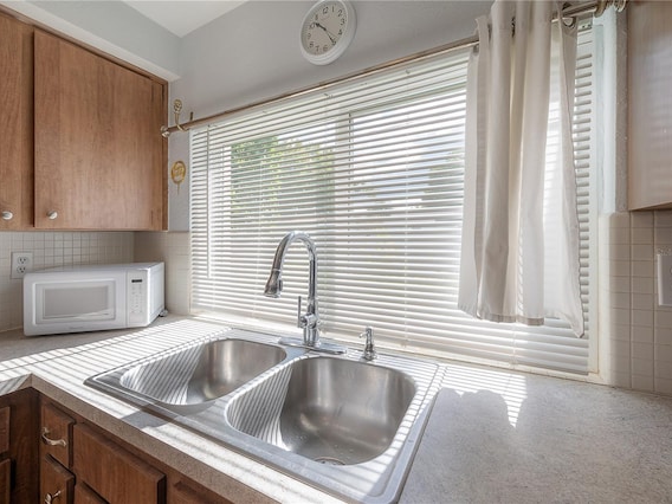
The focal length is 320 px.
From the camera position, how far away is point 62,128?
4.19 feet

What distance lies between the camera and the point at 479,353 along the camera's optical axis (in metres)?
1.07

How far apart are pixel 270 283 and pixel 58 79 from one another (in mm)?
1273

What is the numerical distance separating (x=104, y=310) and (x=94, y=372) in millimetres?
527

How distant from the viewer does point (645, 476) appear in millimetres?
563

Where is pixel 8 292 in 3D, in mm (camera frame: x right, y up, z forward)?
(-1530, -191, 1399)

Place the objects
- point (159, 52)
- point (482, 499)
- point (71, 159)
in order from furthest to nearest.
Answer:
point (159, 52), point (71, 159), point (482, 499)

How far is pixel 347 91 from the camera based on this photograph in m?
1.25

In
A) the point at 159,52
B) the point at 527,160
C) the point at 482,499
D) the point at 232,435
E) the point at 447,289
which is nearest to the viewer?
the point at 482,499

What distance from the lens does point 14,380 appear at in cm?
88

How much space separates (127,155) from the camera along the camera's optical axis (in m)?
1.53

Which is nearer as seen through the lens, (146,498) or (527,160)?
(146,498)

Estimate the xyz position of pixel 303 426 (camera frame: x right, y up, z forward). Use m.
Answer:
(-0.11, -0.55, 0.99)

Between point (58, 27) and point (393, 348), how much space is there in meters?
1.86

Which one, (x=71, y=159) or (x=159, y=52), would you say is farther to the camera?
(x=159, y=52)

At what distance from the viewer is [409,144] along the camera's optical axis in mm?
1166

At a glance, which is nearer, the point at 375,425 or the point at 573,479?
the point at 573,479

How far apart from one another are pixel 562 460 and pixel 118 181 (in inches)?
73.7

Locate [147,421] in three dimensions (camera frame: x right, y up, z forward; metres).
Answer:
(-0.42, -0.37, 0.68)

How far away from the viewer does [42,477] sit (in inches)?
36.5

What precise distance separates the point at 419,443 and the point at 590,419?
43 centimetres

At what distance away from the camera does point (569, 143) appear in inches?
33.4

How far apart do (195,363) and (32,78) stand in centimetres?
130
